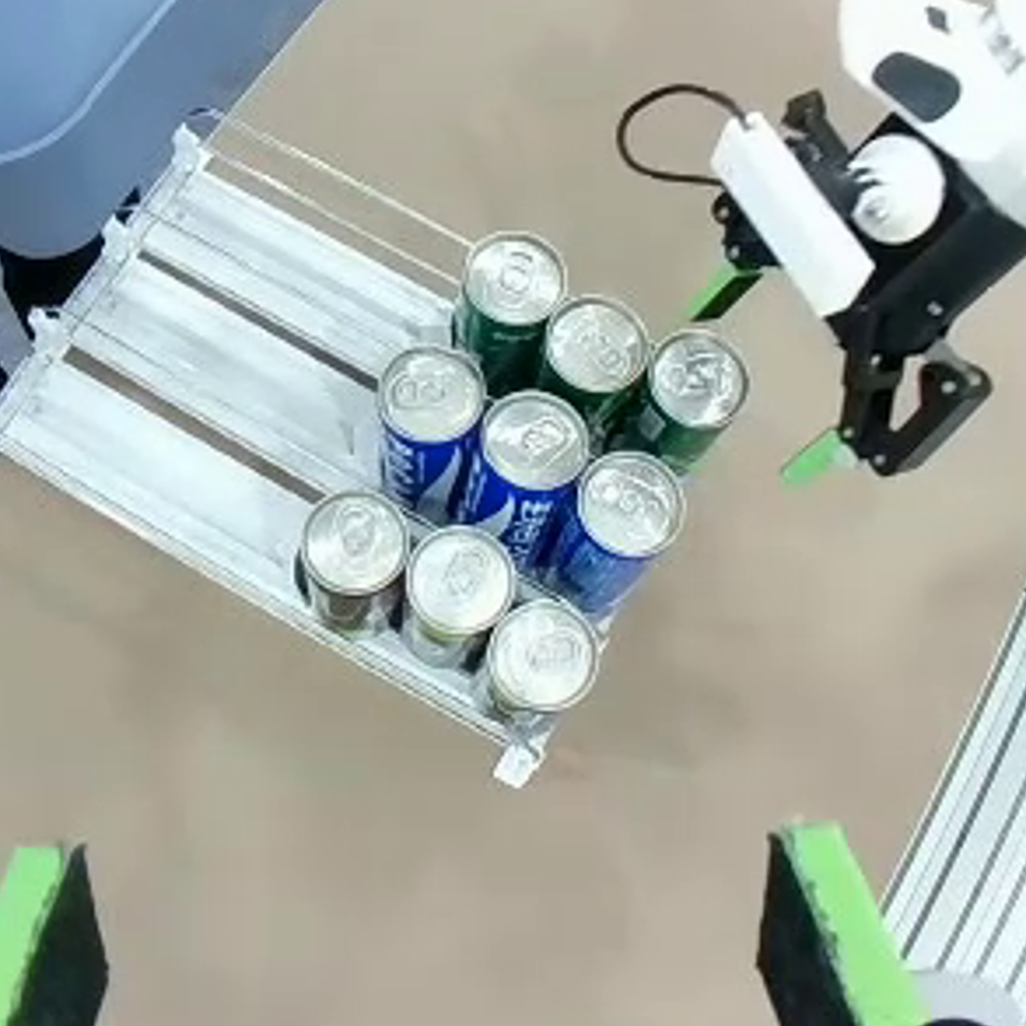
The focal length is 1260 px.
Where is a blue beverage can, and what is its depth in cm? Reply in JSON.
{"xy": [534, 453], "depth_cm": 54.4}
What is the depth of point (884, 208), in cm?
42.1
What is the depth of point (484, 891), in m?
0.665
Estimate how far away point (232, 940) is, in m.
0.648
